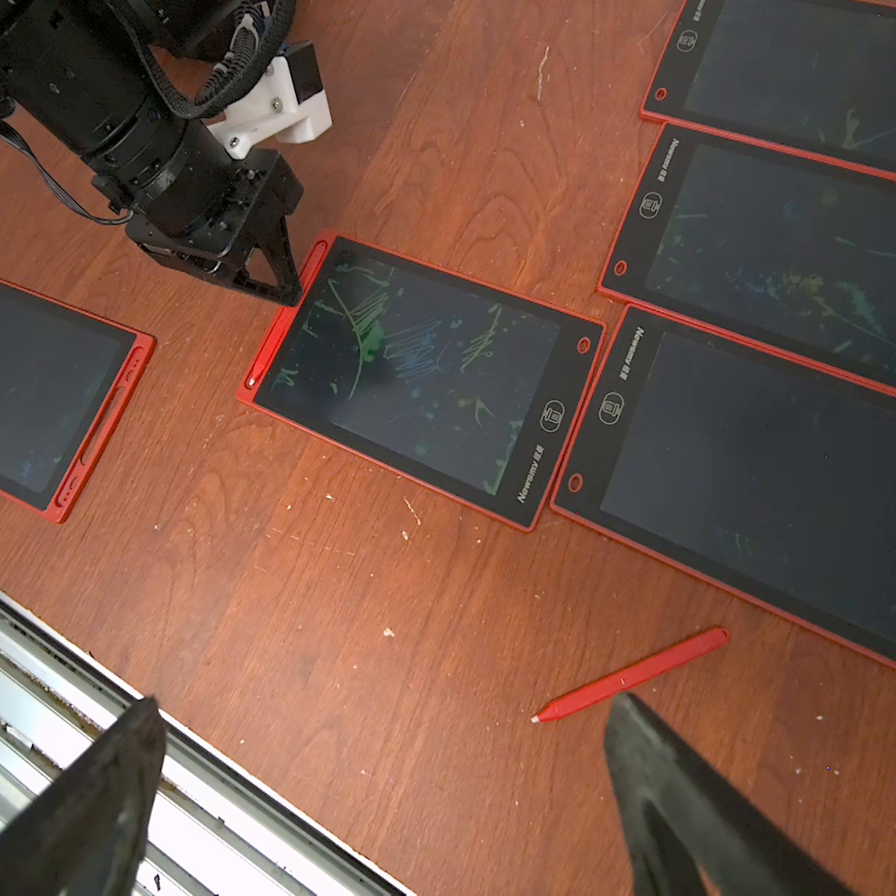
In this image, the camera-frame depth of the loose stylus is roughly 27.9 centimetres.
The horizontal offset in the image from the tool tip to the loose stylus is 12.9 centimetres right.
